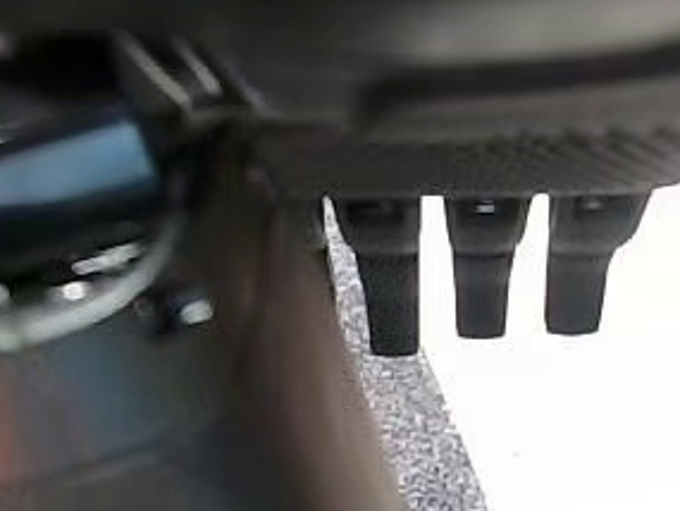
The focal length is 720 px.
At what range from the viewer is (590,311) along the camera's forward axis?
5.80 inches

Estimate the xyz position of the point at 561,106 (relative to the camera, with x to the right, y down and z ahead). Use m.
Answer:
(0.016, -0.011, 0.053)

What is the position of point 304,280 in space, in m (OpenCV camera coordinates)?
(-0.003, 0.002, 0.066)

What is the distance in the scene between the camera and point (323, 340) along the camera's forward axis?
6.7 cm

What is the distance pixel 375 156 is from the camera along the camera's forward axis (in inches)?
2.60

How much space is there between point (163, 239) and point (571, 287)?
0.341 ft

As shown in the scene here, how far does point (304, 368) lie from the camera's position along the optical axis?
6.2 cm

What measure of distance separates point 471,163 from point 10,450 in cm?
4.5

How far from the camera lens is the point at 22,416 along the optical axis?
53mm

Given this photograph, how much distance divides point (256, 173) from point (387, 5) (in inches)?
0.76

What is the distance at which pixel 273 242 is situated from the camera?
62 mm

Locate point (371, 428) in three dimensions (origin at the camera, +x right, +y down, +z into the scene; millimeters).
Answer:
(3, 18, 73)

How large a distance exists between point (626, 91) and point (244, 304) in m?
0.03

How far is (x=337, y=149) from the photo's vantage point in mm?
63

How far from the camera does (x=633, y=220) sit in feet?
0.40

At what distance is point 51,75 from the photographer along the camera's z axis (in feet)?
0.18
